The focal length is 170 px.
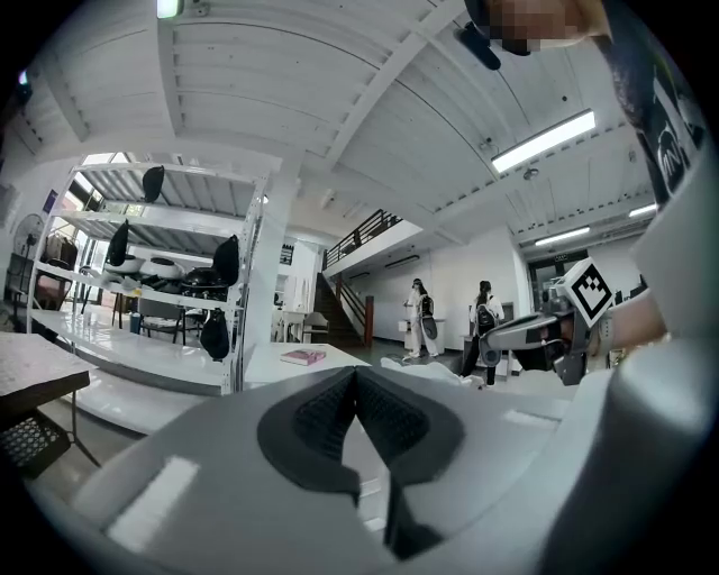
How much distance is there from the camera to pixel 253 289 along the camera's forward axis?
4.152ft

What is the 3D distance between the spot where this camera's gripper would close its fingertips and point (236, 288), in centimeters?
100.3

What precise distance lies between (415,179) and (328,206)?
5.813 meters

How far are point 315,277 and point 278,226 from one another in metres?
2.220

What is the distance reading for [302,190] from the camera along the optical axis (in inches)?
241.87

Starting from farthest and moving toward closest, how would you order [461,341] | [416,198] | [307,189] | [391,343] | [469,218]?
[307,189], [391,343], [461,341], [469,218], [416,198]

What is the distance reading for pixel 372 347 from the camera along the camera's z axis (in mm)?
4162

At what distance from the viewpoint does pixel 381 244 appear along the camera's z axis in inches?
161.57

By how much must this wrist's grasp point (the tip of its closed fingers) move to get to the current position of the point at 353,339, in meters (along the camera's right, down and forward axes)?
(-0.108, 1.384, 4.229)

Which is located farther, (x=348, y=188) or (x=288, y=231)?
(x=288, y=231)

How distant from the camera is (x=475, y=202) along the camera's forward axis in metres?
2.172

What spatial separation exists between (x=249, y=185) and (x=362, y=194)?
152.0 centimetres

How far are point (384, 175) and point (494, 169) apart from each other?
1527 mm

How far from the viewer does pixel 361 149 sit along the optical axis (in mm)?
1717

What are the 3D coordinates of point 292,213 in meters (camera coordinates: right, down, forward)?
(-2.676, -2.973, 6.500)

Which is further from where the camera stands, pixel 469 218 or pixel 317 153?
pixel 469 218

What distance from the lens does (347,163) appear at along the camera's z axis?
6.313 ft

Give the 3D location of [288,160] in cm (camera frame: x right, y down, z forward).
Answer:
(-76.7, -140.0, 156.2)

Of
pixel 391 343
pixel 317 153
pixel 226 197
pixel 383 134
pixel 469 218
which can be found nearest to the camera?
pixel 226 197

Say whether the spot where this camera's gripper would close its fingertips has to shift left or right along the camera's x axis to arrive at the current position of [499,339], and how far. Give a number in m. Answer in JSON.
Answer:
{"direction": "right", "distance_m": 0.187}

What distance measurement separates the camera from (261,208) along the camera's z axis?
1338 millimetres

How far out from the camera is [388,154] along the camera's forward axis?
5.762 feet

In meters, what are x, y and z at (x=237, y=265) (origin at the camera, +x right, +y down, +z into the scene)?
(-0.656, -0.108, 0.817)

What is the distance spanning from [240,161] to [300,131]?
2.529 ft

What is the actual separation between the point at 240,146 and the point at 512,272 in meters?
4.583

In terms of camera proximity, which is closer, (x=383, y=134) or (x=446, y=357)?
(x=383, y=134)

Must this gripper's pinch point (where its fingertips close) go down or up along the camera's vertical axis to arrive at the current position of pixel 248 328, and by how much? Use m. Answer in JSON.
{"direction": "down", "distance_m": 0.292}
